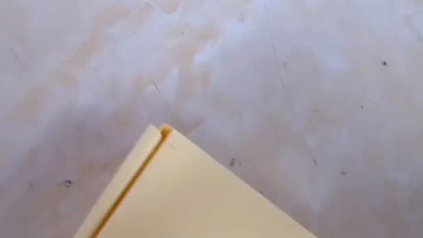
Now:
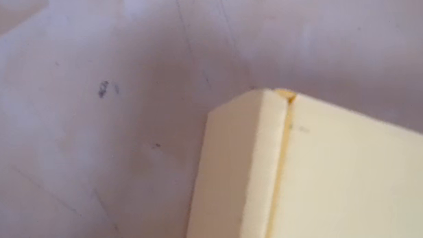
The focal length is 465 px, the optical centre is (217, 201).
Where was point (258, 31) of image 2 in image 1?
[316, 129]
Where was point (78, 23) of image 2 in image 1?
[220, 129]
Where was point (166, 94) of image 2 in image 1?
[266, 164]
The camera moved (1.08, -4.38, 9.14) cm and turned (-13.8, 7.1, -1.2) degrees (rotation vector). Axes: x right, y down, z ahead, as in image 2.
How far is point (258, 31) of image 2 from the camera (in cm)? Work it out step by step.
Same point in image 1: (316, 129)
Lens distortion: small, but non-square pixels can throw off triangulation
Depth ≈ 13.6 cm
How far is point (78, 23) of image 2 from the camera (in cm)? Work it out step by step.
Same point in image 1: (220, 129)
Lens distortion: small, but non-square pixels can throw off triangulation
Depth ≈ 11.9 cm
